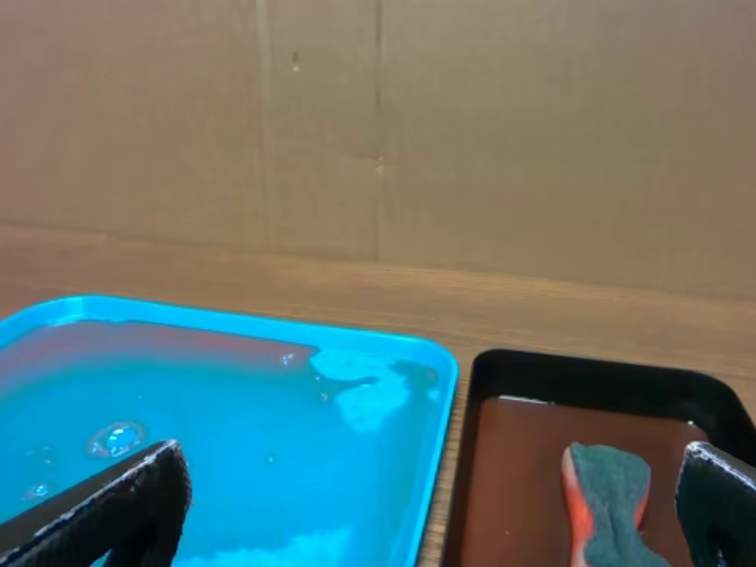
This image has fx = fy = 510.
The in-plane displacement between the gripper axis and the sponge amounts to 10.8 centimetres right and 17.0 centimetres down.
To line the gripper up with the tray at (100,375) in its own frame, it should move 27.3 centimetres left and 17.2 centimetres down.
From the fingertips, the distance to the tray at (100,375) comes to 42.3 centimetres.
